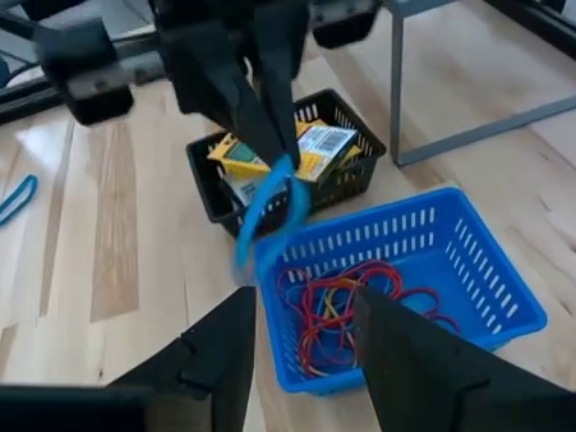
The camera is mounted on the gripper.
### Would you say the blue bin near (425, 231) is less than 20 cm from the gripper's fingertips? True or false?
False.

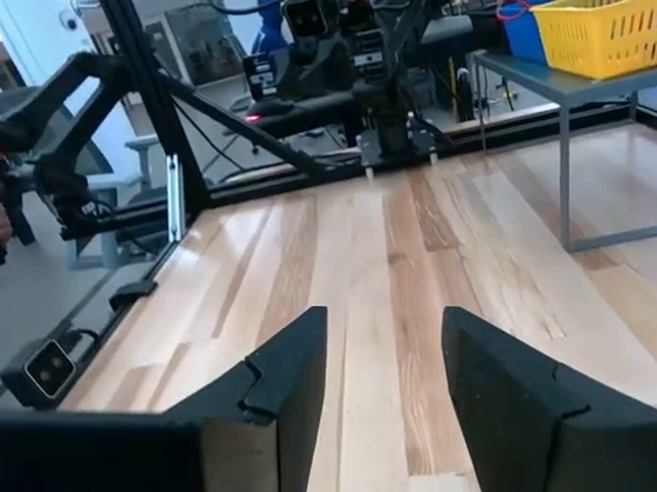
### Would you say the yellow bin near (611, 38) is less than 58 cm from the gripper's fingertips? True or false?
True.

